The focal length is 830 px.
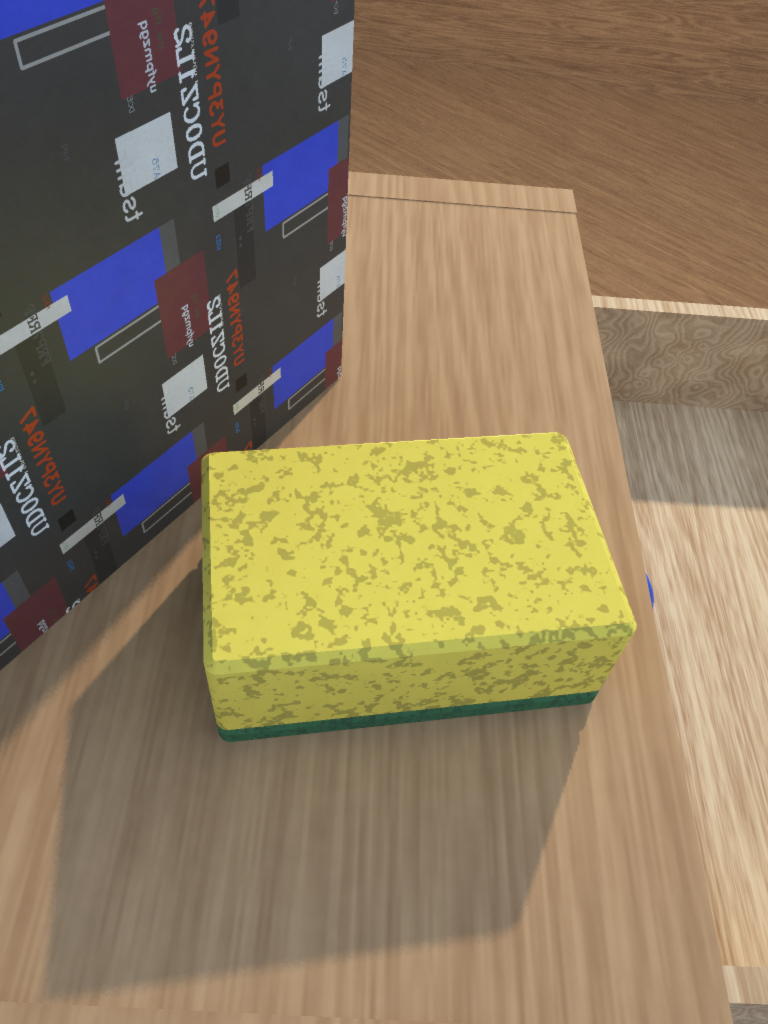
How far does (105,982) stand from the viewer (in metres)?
0.166

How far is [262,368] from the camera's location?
23.5 centimetres

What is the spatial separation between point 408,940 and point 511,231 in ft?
0.872

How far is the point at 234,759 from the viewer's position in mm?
196

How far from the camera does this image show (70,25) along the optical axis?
0.134 meters

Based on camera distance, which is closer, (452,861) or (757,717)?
(452,861)

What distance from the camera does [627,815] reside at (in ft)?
0.637

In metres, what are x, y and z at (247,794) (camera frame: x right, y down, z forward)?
(-0.031, 0.065, 0.191)

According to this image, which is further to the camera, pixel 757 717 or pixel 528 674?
pixel 757 717

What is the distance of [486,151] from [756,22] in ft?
4.029

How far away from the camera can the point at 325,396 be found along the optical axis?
273 mm

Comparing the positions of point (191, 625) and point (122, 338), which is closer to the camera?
point (122, 338)

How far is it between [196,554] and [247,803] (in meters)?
0.072

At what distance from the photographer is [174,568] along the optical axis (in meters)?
0.228

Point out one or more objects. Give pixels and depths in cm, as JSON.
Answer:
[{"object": "sponge", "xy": [403, 584], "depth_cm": 18.5}]

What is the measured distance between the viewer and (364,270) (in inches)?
12.45

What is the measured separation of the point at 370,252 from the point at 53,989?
259 millimetres

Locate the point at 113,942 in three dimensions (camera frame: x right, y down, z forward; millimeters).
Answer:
(-55, 88, 171)
